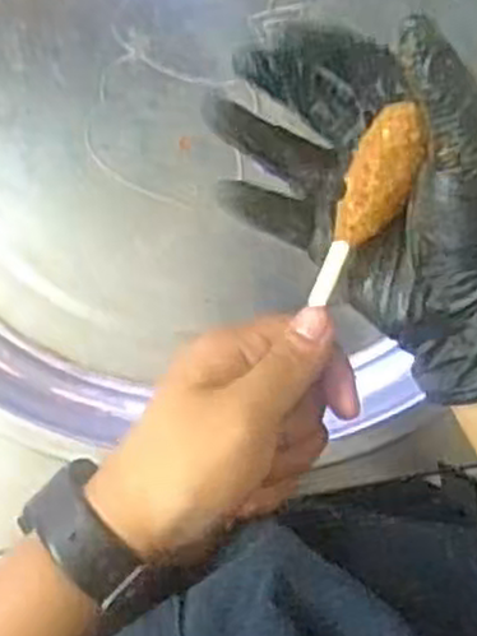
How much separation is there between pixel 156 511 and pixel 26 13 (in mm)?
364

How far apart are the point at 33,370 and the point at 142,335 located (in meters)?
0.065

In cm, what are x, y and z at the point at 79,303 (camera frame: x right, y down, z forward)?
(-9.4, -0.9, 55.3)

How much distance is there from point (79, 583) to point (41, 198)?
0.273 m

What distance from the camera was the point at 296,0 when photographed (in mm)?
582

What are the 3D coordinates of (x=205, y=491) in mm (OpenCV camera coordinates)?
(-12, 64, 355)

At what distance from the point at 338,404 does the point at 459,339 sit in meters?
0.054

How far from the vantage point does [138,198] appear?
56.0cm

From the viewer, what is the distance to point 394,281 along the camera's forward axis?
375 mm

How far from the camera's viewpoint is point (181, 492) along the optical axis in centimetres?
35.2

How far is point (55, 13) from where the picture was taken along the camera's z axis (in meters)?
0.580

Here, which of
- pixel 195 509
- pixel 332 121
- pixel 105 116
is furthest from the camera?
pixel 105 116

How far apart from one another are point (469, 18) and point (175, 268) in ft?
0.806

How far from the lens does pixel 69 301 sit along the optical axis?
553 mm

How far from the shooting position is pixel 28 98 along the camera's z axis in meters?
0.568

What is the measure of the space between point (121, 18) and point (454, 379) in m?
0.336

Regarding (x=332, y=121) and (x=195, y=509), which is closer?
(x=195, y=509)

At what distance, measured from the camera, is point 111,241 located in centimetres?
55.7

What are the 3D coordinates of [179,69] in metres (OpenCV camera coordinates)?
(-0.037, -0.155, 0.572)

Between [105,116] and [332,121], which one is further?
[105,116]

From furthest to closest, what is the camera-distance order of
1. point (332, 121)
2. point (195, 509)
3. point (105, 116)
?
point (105, 116)
point (332, 121)
point (195, 509)

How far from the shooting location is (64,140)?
0.563 metres
